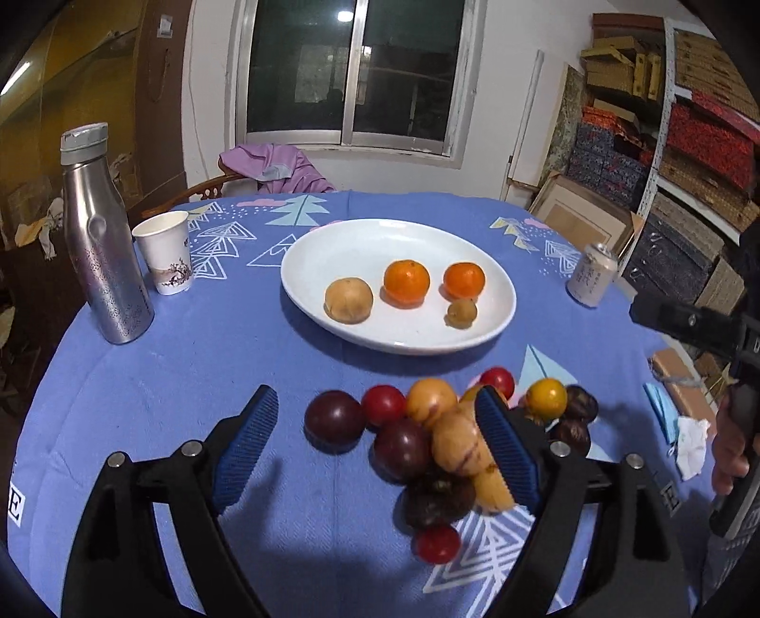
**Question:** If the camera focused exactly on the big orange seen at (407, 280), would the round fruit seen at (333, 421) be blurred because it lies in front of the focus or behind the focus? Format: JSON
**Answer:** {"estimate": "in front of the focus"}

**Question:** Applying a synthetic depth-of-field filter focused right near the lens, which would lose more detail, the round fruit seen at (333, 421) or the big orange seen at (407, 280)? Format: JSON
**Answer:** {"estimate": "the big orange"}

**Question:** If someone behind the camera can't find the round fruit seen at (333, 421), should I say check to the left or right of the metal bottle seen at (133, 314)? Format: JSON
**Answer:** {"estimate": "right"}

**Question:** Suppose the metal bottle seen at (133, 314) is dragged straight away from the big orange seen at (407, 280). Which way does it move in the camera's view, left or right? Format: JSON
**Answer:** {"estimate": "left"}

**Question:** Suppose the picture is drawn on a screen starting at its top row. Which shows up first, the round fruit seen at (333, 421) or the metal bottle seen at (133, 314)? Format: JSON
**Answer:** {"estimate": "the metal bottle"}

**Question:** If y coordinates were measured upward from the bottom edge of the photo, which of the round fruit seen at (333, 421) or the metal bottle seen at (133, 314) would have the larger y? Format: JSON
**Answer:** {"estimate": "the metal bottle"}

